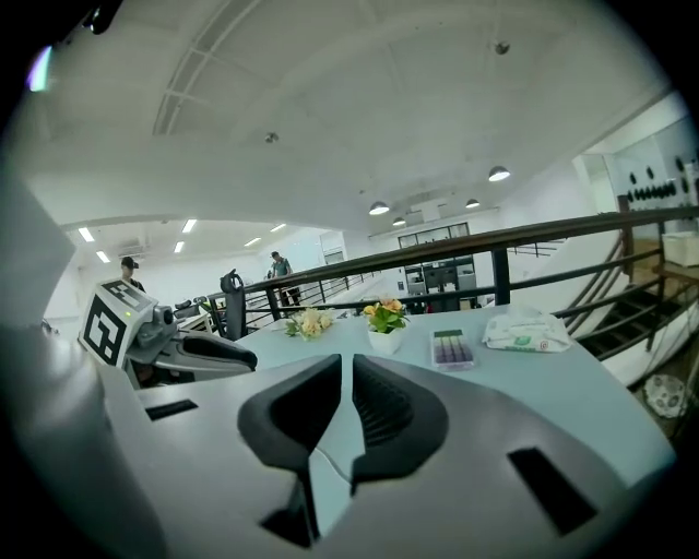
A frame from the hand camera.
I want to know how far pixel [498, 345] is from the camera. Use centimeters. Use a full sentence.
From the lens, pixel [498, 345] is about 27.7 centimeters away.

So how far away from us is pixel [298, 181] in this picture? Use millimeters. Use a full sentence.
In camera coordinates, pixel [298, 181] has a depth of 3135 millimeters.

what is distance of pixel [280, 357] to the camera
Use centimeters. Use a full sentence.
In camera coordinates, pixel [280, 357] has a depth of 48.2 centimeters.

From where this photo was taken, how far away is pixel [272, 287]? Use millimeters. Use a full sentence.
Pixel [272, 287] has a depth from the camera of 1141 millimeters.

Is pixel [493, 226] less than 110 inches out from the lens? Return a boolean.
False

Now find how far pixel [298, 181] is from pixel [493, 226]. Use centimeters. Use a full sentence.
The direct distance between pixel [493, 226] and pixel [298, 181] works out to 634.3 centimeters.

